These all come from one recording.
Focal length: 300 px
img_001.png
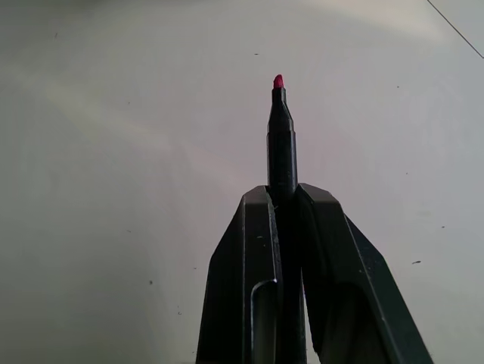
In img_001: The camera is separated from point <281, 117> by 9.5 cm.
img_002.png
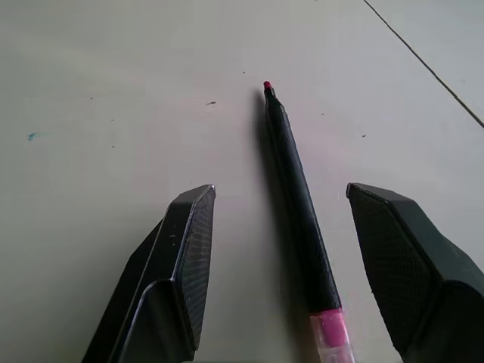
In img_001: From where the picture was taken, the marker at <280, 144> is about 9.3 cm away.
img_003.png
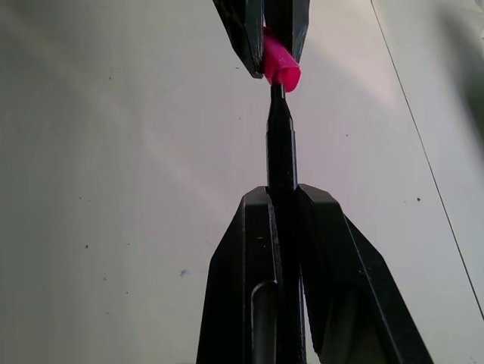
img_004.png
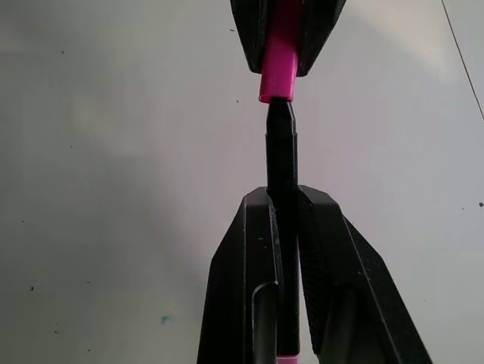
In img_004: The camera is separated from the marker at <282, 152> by 9.1 cm.
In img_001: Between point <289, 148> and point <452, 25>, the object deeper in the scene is point <452, 25>.
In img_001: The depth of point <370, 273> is 6.0 cm.
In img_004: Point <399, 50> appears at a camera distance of 21.6 cm.
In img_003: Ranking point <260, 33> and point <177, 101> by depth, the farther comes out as point <177, 101>.
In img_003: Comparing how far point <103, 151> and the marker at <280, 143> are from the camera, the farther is point <103, 151>.
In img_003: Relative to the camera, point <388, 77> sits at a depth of 30.6 cm.
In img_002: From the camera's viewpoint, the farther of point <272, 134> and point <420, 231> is point <272, 134>.
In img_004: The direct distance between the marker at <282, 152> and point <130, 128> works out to 9.5 cm.
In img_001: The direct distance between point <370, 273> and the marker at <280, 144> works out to 4.7 cm.
